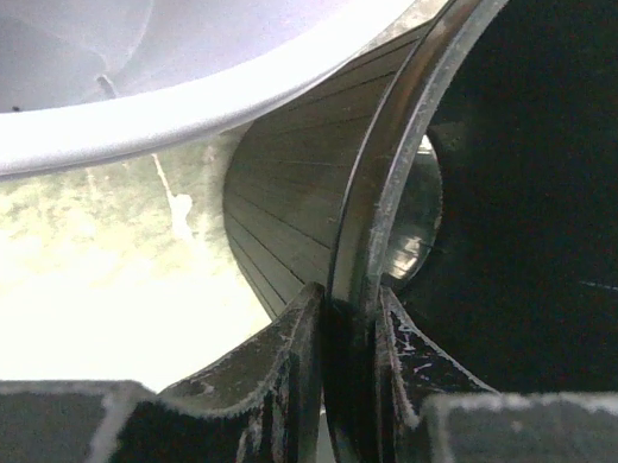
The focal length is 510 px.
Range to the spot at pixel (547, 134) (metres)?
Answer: I'd say 0.271 m.
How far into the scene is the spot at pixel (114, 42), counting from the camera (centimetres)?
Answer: 33.1 cm or so.
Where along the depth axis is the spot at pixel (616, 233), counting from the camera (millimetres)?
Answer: About 257 mm from the camera.
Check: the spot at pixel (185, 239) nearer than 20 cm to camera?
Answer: No
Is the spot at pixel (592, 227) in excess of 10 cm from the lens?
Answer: Yes
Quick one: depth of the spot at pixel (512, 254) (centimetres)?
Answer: The camera is 30.4 cm from the spot at pixel (512, 254).
